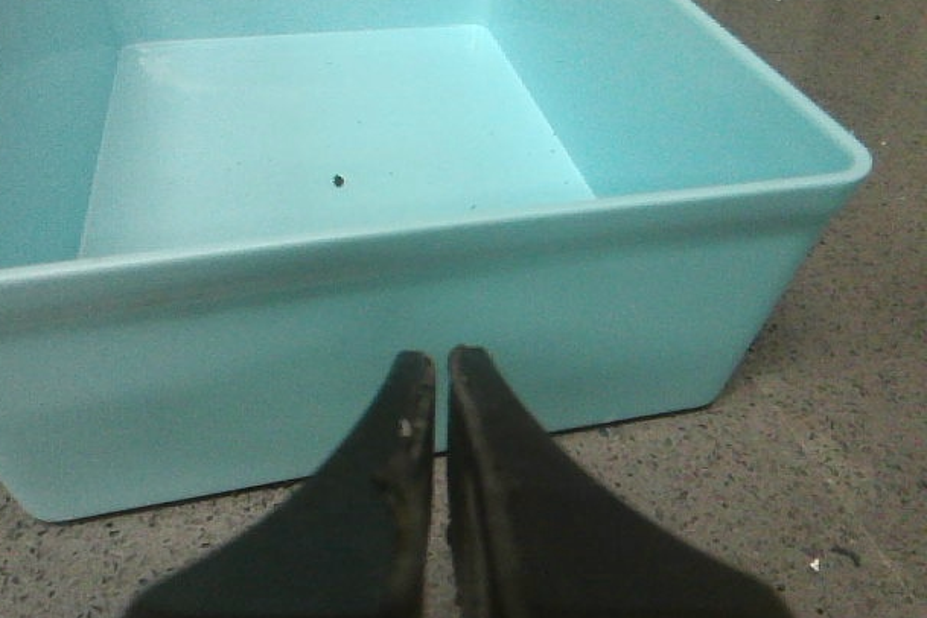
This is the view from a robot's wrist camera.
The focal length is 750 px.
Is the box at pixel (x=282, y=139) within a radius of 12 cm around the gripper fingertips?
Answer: No
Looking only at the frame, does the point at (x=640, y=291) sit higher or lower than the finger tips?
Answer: Higher
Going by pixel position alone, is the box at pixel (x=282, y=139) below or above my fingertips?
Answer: Above
